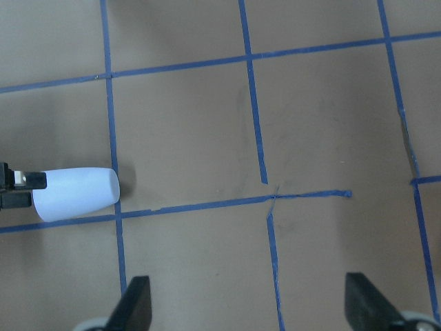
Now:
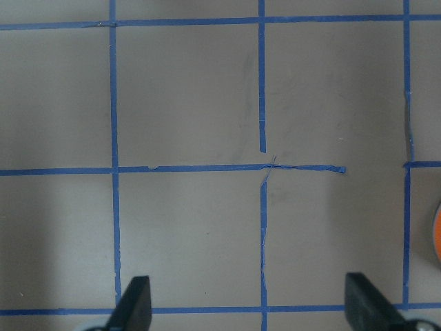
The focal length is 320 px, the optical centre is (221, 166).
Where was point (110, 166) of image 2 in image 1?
[113, 213]
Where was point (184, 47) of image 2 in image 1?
[177, 91]
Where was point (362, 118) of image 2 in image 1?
[360, 140]
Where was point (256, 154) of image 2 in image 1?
[258, 186]
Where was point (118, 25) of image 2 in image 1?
[113, 76]
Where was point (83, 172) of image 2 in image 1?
[86, 221]
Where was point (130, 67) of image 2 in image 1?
[127, 114]
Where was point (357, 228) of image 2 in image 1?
[373, 253]
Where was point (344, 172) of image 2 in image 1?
[350, 195]
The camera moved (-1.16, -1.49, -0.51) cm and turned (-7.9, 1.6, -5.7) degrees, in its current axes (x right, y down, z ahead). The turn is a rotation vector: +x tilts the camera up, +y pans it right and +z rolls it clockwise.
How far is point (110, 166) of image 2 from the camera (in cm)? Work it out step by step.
Match in image 1: (113, 213)
Lens distortion: small
Corrected for the turn = (113, 213) rotated by (7.9, -1.6, 5.7) degrees = (102, 157)
Parallax in y = 157 - 166 = -9 px, too small to triangulate
Estimated depth ≈ 53.1 cm
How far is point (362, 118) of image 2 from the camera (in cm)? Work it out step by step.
Match in image 1: (360, 140)
Lens distortion: small
Corrected for the turn = (360, 140) rotated by (7.9, -1.6, 5.7) degrees = (356, 109)
Parallax in y = 109 - 118 = -9 px, too small to triangulate
Estimated depth ≈ 52.6 cm
